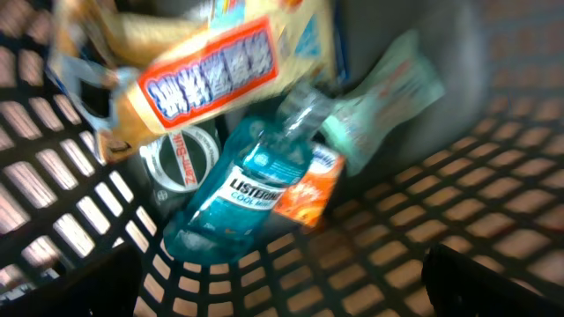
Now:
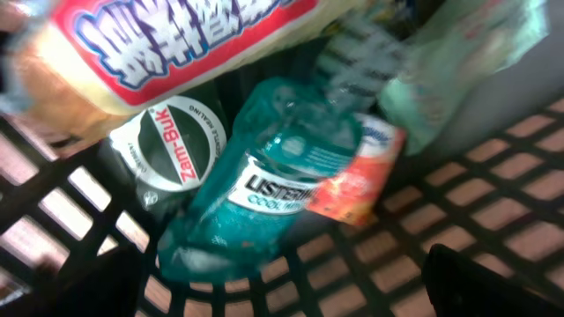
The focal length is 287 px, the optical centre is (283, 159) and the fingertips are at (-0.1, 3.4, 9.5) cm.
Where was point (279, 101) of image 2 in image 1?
[254, 130]
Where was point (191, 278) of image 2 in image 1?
[186, 257]
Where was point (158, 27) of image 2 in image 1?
[187, 87]
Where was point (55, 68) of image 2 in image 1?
[134, 106]
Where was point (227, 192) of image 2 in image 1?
[217, 189]
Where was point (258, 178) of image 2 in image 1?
[238, 181]
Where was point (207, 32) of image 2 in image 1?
[213, 89]
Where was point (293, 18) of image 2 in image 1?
[262, 83]
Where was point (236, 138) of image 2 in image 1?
[225, 153]
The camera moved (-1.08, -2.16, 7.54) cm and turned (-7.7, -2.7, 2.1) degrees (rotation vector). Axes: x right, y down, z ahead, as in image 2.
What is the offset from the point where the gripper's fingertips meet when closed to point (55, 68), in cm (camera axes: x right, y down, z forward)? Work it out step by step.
In image 1: (134, 106)
Lens distortion: small
Without the rotation = (134, 106) rotated by (7.7, 2.7, -2.1) degrees = (144, 72)
Disparity in x = 144 - 55 = 89 px
Pixels from centre = 144 - 283 = -139 px
Depth = (focal length * move right - pixels from centre * move ahead) / disparity = (287 * (-1.08) - (-139) * 7.54) / 89 = (-309.96 - (-1048.06)) / 89 = 738.1 / 89 = 8.3 cm
Right of the camera = (x - centre x) * depth / focal length = (55 - 283) * 8.3 / 287 = -6.6 cm
Down from the camera = (y - centre y) * depth / focal length = (68 - 159) * 8.3 / 287 = -2.6 cm
Offset = (right, down, depth) - fingertips = (-6.6, -2.6, 8.3) - (-0.1, 3.4, 9.5) = (-6.5, -6.0, -1.2) cm
Between the fingers? no
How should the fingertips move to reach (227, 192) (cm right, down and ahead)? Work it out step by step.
In image 1: (217, 189)
Lens distortion: small
Without the rotation = (217, 189) rotated by (7.7, 2.7, -2.1) degrees = (232, 152)
Disparity in y = 152 - 192 = -40 px
Pixels from centre = 152 - 159 = -7 px
Depth = (focal length * move down - pixels from centre * move ahead) / disparity = (287 * (-2.16) - (-7) * 7.54) / (-40) = (-619.92 - (-52.78)) / (-40) = -567.14 / (-40) = 14.2 cm
Right of the camera = (x - centre x) * depth / focal length = (227 - 283) * 14.2 / 287 = -2.8 cm
Down from the camera = (y - centre y) * depth / focal length = (192 - 159) * 14.2 / 287 = 1.6 cm
Offset = (right, down, depth) - fingertips = (-2.8, 1.6, 14.2) - (-0.1, 3.4, 9.5) = (-2.7, -1.8, 4.7) cm
Between the fingers? no
